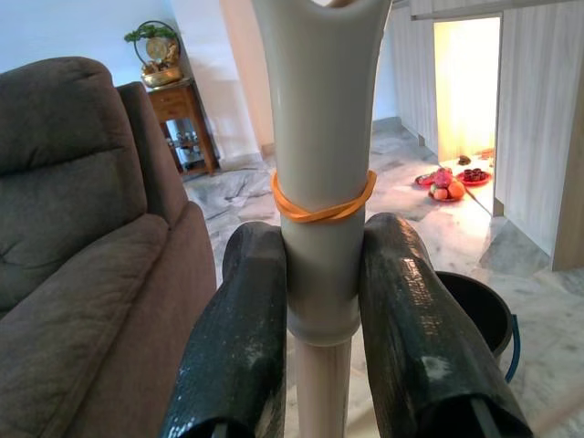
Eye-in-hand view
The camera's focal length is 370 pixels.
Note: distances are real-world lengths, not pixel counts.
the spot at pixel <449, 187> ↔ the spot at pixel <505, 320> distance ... 1051 mm
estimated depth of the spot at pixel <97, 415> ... 535 mm
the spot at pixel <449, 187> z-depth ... 1725 mm
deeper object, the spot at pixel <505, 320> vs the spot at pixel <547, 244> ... The spot at pixel <547, 244>
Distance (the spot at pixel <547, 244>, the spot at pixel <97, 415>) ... 1342 mm
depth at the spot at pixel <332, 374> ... 114 mm
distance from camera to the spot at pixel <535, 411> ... 843 mm
